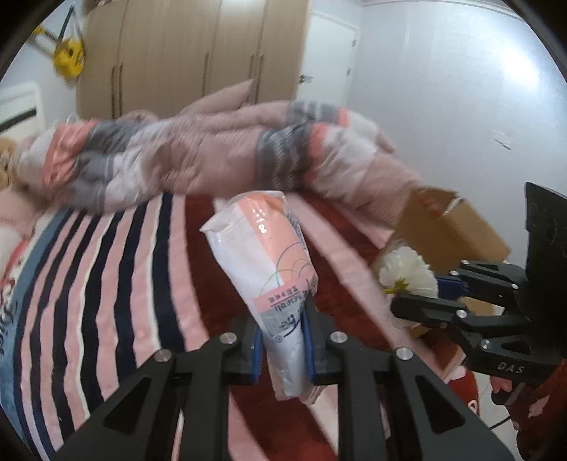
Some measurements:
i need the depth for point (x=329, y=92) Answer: about 242.0 cm
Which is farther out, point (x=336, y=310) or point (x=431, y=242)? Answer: point (x=336, y=310)
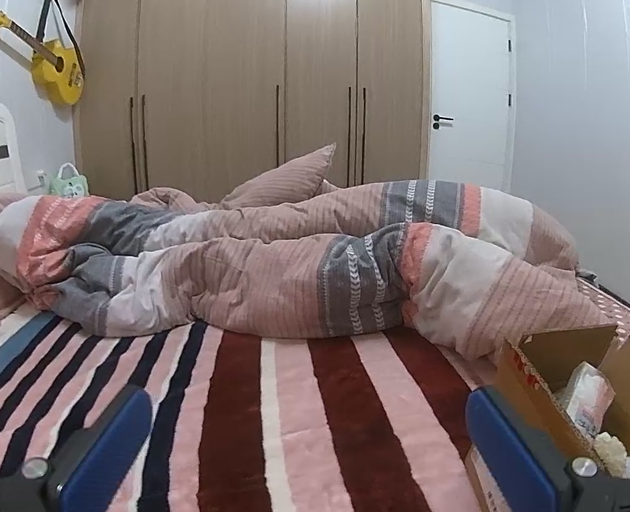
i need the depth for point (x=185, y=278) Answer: about 69.8 cm
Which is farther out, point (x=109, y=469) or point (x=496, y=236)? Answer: point (x=496, y=236)
